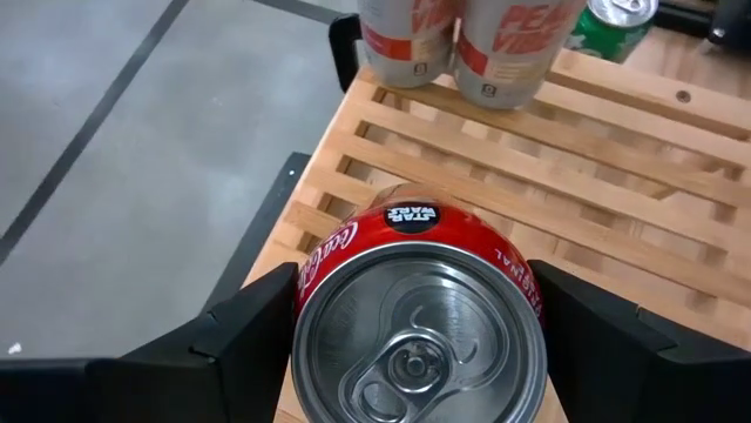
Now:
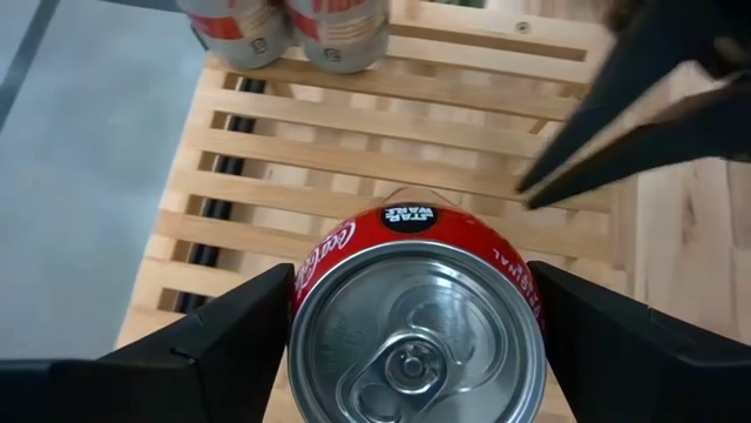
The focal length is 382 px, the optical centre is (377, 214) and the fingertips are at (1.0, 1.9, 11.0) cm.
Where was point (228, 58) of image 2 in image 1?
[385, 74]
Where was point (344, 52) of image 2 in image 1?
[500, 90]
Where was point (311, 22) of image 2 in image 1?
[482, 58]
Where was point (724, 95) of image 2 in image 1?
out of view
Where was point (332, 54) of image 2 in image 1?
[489, 90]
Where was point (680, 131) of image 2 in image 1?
out of view
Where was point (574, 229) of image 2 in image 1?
[705, 316]
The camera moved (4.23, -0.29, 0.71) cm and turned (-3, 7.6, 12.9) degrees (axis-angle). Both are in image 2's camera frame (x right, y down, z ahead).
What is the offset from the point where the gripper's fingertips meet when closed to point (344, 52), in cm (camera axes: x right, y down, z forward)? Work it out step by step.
Match in image 1: (500, 90)
Lens distortion: small
Without the rotation = (500, 90) rotated by (3, -7.6, -12.9) degrees = (416, 53)
Parallax in x = 416 − 344 = 72 px
Pixels from centre = 416 − 377 = 39 px
Depth = (focal length × move right − pixels from centre × move ahead) / parallax = (382 × 4.23 − 39 × 0.71) / 72 = (1615.86 − 27.69) / 72 = 1588.17 / 72 = 22.1 cm
Right of the camera = (x − centre x) × depth / focal length = (344 − 377) × 22.1 / 382 = -1.9 cm
Down from the camera = (y − centre y) × depth / focal length = (52 − 214) × 22.1 / 382 = -9.4 cm
Offset = (right, down, depth) − fingertips = (-1.9, -9.4, 22.1) − (1.0, 1.9, 11.0) = (-2.9, -11.3, 11.1) cm
Would the fingertips close on that exact spot? no
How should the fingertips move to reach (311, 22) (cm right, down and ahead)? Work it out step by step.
Match in image 1: (482, 58)
Lens distortion: small
Without the rotation = (482, 58) rotated by (3, -7.6, -12.9) degrees = (392, 24)
Parallax in x = 392 − 311 = 81 px
Pixels from centre = 392 − 377 = 15 px
Depth = (focal length × move right − pixels from centre × move ahead) / parallax = (382 × 4.23 − 15 × 0.71) / 81 = (1615.86 − 10.65) / 81 = 1605.21 / 81 = 19.8 cm
Right of the camera = (x − centre x) × depth / focal length = (311 − 377) × 19.8 / 382 = -3.4 cm
Down from the camera = (y − centre y) × depth / focal length = (22 − 214) × 19.8 / 382 = -10.0 cm
Offset = (right, down, depth) − fingertips = (-3.4, -10.0, 19.8) − (1.0, 1.9, 11.0) = (-4.4, -11.9, 8.8) cm
Would the fingertips close on that exact spot? no
